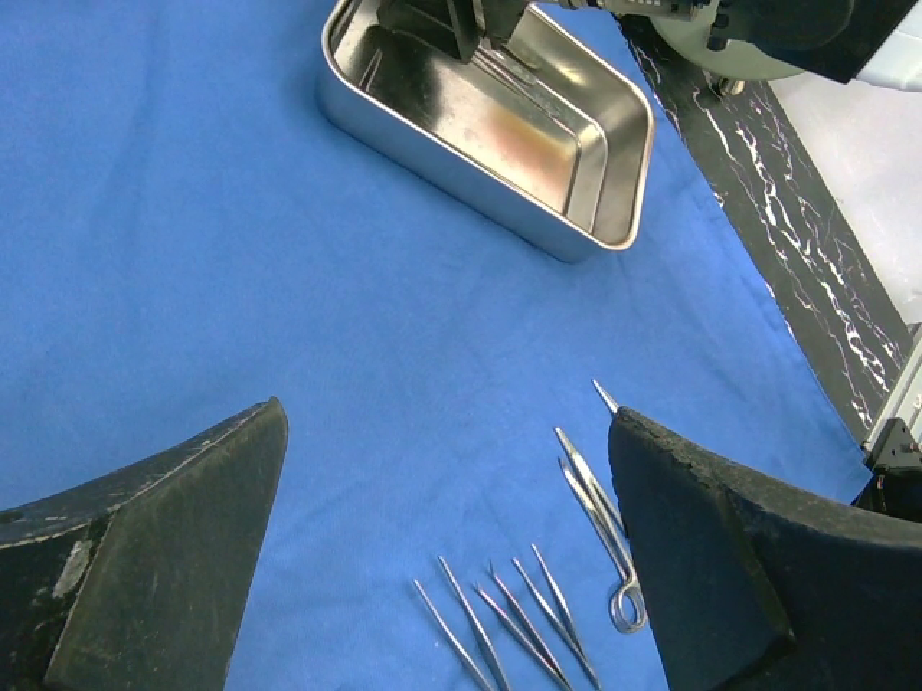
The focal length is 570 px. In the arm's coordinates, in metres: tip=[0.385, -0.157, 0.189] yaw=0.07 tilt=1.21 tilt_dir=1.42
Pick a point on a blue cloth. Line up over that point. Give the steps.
Blue cloth: at (212, 255)
Where the gripper would land: (284, 464)
Offset right in the picture ≈ -0.047 m
Offset up in the picture ≈ 0.107 m
Picture right, in the arm's axes = (cos(yaw), sin(yaw)) = (cos(0.07), sin(0.07)) = (0.998, 0.070)
Picture up, in the arm's axes = (-sin(yaw), cos(yaw)) = (-0.070, 0.998)
Move = offset right × picture right + offset up × picture up = -0.047 × (0.998, 0.070) + 0.107 × (-0.070, 0.998) = (-0.054, 0.103) m
Goal = tip + move = (0.385, -0.157) + (-0.054, 0.103) = (0.331, -0.054) m
Length of the move = √((-0.054)² + 0.103²) = 0.116 m
Lined up to begin with (within 0.02 m)? 0.116 ≥ 0.02, so no
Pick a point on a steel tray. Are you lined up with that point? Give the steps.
Steel tray: at (533, 133)
Where the gripper would land: (284, 464)
Offset right in the picture ≈ 0.166 m
Offset up in the picture ≈ 0.258 m
Picture right, in the arm's axes = (cos(yaw), sin(yaw)) = (cos(0.07), sin(0.07)) = (0.998, 0.070)
Picture up, in the arm's axes = (-sin(yaw), cos(yaw)) = (-0.070, 0.998)
Move = offset right × picture right + offset up × picture up = 0.166 × (0.998, 0.070) + 0.258 × (-0.070, 0.998) = (0.148, 0.269) m
Goal = tip + move = (0.385, -0.157) + (0.148, 0.269) = (0.533, 0.112) m
Length of the move = √(0.148² + 0.269²) = 0.307 m
Lined up (within 0.02 m)? 0.307 ≥ 0.02, so no
